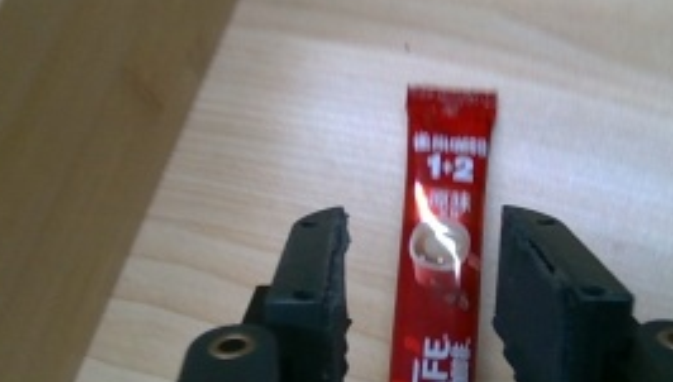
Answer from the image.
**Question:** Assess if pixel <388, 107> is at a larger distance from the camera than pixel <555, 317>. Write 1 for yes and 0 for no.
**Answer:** 1

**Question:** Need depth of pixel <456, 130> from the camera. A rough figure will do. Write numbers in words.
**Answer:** One hundred fifty-eight millimetres.

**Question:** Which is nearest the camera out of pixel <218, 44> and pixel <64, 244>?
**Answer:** Pixel <64, 244>.

